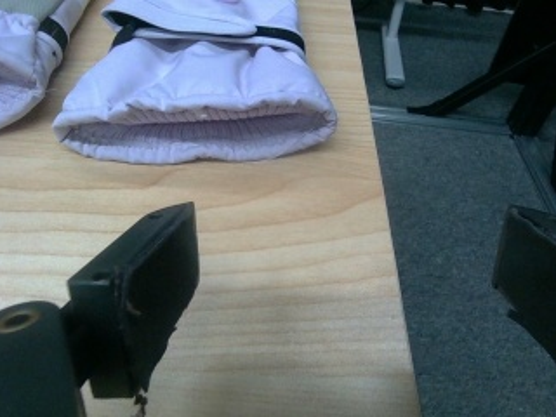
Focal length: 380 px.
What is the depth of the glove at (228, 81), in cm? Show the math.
Physical size ≈ 10.2 cm
Opposite edges: (80, 81), (317, 81)
Apparent size = 317 − 80 = 237 px
Distance = focal length × physical size / apparent size = 380 × 10.2 / 237 = 16.4 cm
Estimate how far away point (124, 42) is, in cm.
17.4
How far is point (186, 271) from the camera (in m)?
0.09
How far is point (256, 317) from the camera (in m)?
0.12
